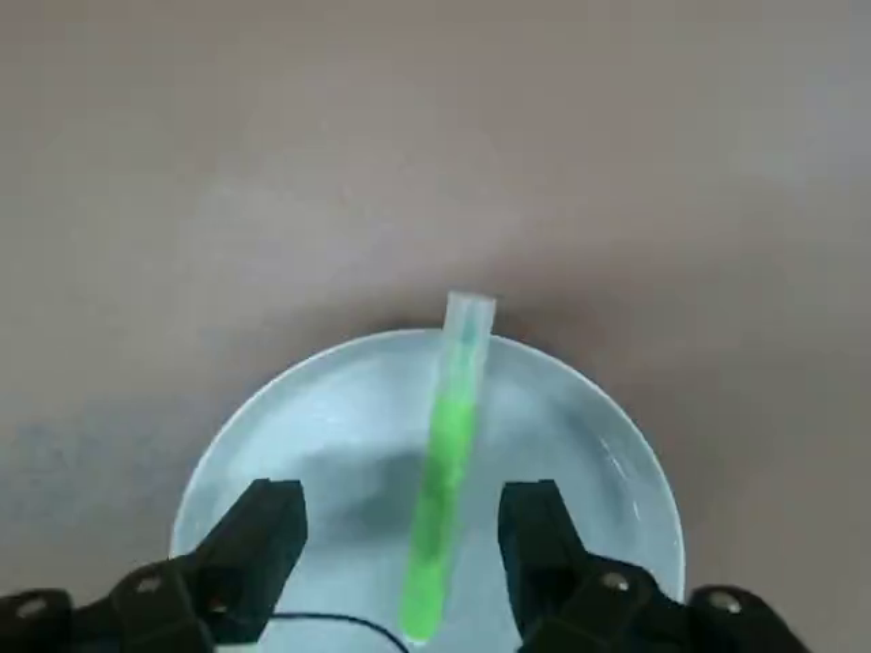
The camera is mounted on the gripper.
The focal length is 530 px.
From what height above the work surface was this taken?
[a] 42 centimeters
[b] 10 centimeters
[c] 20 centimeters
[c]

